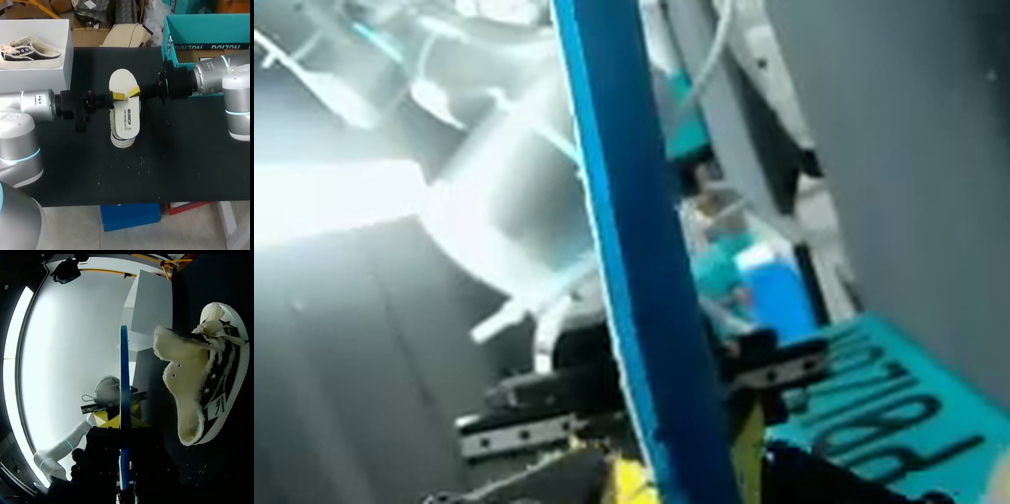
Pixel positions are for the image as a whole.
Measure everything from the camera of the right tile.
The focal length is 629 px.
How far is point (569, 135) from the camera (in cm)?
36.1
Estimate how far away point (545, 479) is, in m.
0.093
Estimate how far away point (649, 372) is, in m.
0.083
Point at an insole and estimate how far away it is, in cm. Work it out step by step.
Location: (614, 96)
Endpoints: (620, 371), (709, 348)
Apparent size = √((709 − 620)² + (371 − 348)²) = 92 px
True size ≈ 1.3 cm
Depth = focal length × true size / apparent size = 629 × 1.3 / 92 = 8.9 cm
